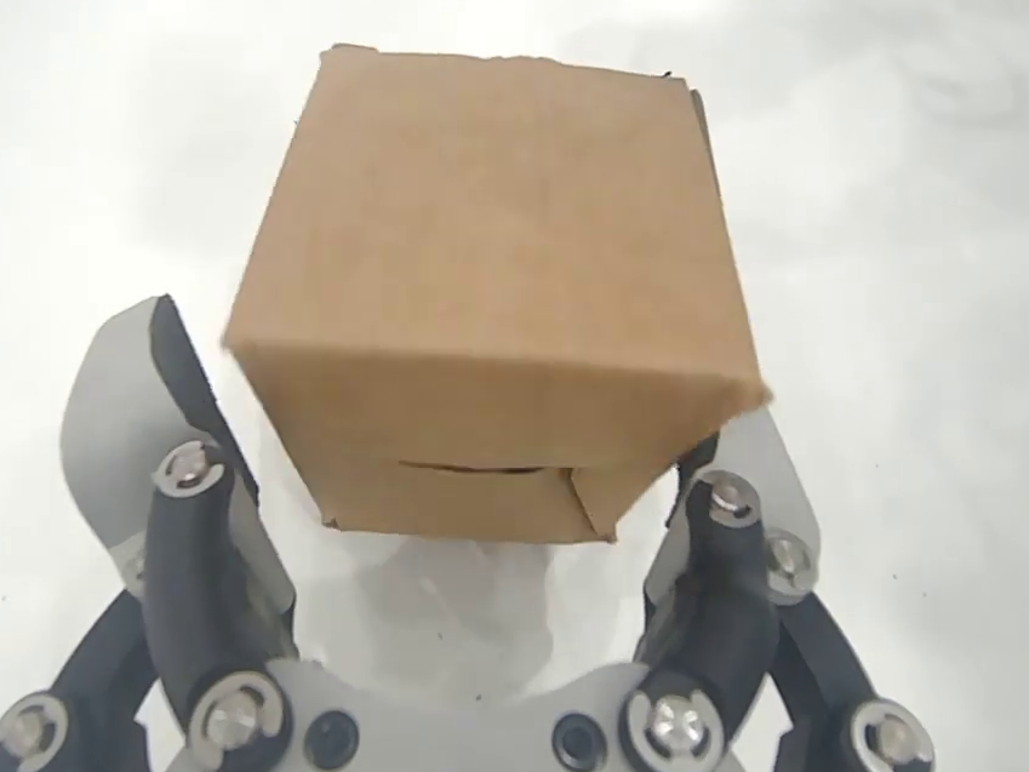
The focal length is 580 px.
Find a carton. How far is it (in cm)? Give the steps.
Position in the image: (496, 250)
Opposite edges: (242, 280), (748, 316)
Apparent span = √((748 − 242)² + (316 − 280)²) = 507 px
True span ≈ 7.3 cm
Depth = focal length × true span ÷ apparent span = 580 × 7.3 ÷ 507 = 8.4 cm
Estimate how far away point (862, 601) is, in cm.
16.1
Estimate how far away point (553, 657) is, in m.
0.150
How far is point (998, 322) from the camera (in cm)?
20.2
